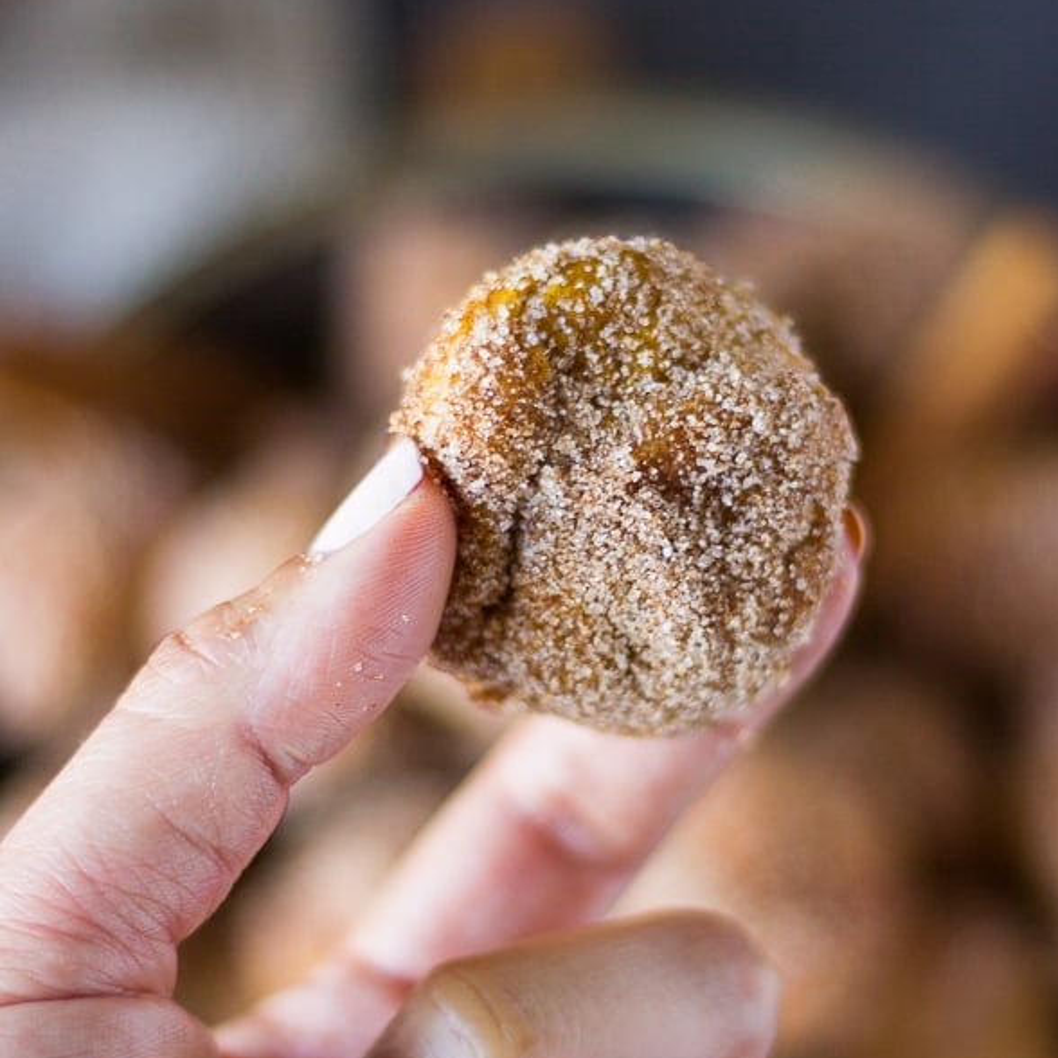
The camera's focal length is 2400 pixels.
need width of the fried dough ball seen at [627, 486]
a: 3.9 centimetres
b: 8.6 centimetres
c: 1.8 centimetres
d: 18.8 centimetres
a
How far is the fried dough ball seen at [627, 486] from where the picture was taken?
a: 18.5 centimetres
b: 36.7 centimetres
a
